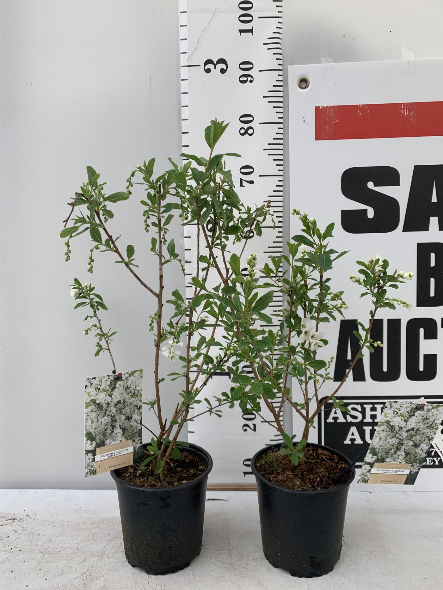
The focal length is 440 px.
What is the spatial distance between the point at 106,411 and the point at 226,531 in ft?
1.53

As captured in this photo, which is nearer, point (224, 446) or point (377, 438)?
point (377, 438)

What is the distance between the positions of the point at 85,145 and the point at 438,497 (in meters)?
1.46

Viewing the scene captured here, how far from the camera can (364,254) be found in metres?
1.27

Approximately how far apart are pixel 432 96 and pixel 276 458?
3.51ft

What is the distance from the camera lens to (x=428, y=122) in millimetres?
1233

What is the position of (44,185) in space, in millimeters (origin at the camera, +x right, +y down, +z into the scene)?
(-527, -326, 1312)

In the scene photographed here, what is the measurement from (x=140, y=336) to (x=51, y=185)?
522 mm

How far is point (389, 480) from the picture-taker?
1.02 meters

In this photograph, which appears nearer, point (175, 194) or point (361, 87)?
point (175, 194)

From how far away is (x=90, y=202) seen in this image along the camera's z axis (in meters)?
0.88

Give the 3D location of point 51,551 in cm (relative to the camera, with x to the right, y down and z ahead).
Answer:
(-41, 63, 108)

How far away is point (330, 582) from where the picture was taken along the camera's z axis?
97 centimetres

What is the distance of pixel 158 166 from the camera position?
1293 millimetres

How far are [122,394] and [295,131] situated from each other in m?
0.86

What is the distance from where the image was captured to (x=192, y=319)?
1069 millimetres

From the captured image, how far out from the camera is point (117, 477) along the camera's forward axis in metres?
1.02

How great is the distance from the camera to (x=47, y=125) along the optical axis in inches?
51.0

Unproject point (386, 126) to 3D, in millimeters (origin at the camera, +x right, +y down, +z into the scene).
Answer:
(465, -474, 1240)

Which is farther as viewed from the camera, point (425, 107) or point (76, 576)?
point (425, 107)

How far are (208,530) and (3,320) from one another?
856 millimetres
